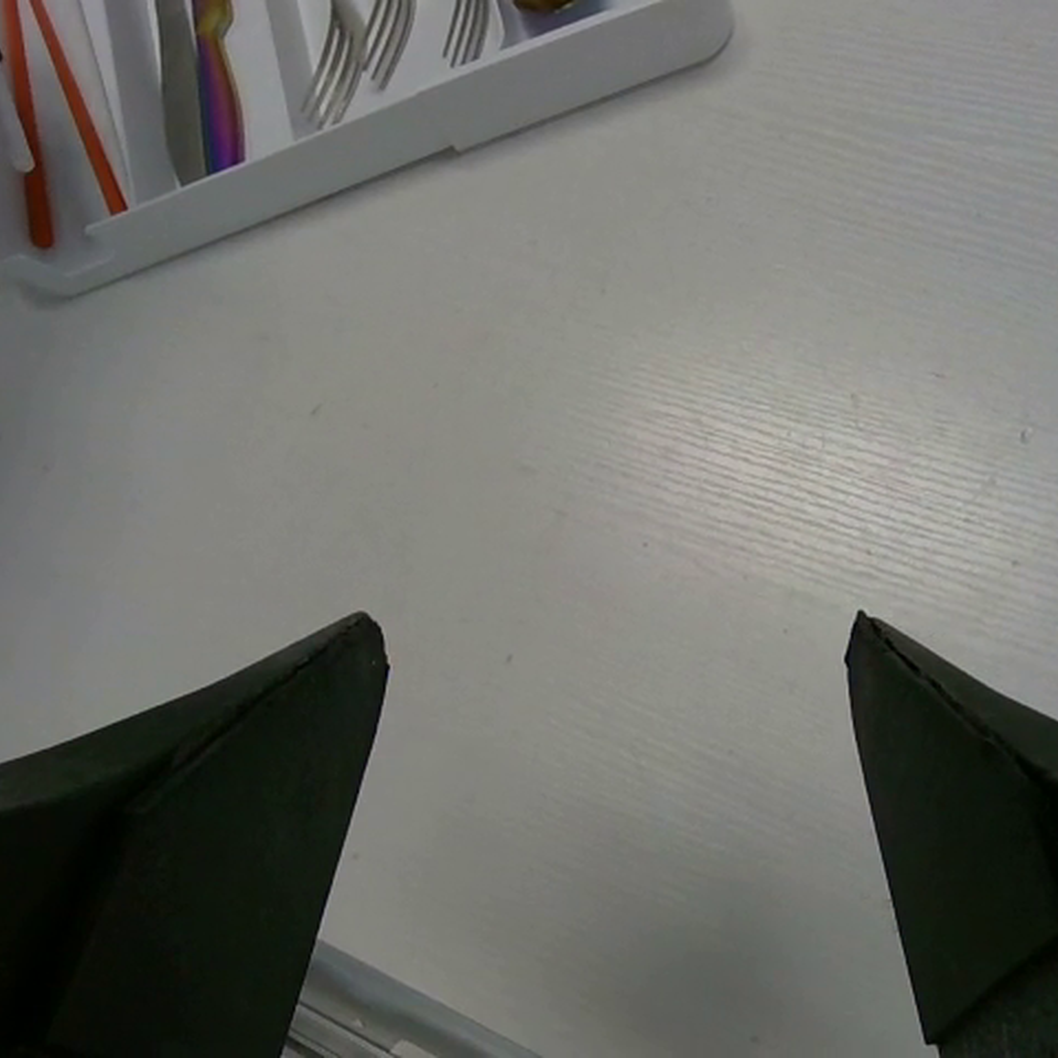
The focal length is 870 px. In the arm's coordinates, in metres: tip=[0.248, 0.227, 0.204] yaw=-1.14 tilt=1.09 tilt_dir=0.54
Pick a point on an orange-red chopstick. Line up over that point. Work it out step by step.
Orange-red chopstick: pixel (104, 175)
Spot straight below the gripper: (734, 680)
Offset right in the picture ≈ -0.305 m
Offset up in the picture ≈ 0.246 m
Picture right, in the arm's axes = (cos(yaw), sin(yaw)) = (cos(-1.14), sin(-1.14)) = (0.418, -0.909)
Picture up, in the arm's axes = (-sin(yaw), cos(yaw)) = (0.909, 0.418)
Move = offset right × picture right + offset up × picture up = -0.305 × (0.418, -0.909) + 0.246 × (0.909, 0.418) = (0.096, 0.380) m
New position = tip + move = (0.248, 0.227) + (0.096, 0.380) = (0.344, 0.607) m
Distance to move = √(0.096² + 0.380²) = 0.392 m
Lined up to begin with (within 0.02 m)? 0.392 ≥ 0.02, so no
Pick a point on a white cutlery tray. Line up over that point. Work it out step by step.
White cutlery tray: pixel (541, 71)
Spot straight below the gripper: (734, 680)
Offset right in the picture ≈ -0.072 m
Offset up in the picture ≈ 0.248 m
Picture right, in the arm's axes = (cos(yaw), sin(yaw)) = (cos(-1.14), sin(-1.14)) = (0.418, -0.909)
Picture up, in the arm's axes = (-sin(yaw), cos(yaw)) = (0.909, 0.418)
Move = offset right × picture right + offset up × picture up = -0.072 × (0.418, -0.909) + 0.248 × (0.909, 0.418) = (0.195, 0.169) m
New position = tip + move = (0.248, 0.227) + (0.195, 0.169) = (0.443, 0.396) m
Distance to move = √(0.195² + 0.169²) = 0.258 m
Lined up to begin with (within 0.02 m)? 0.258 ≥ 0.02, so no
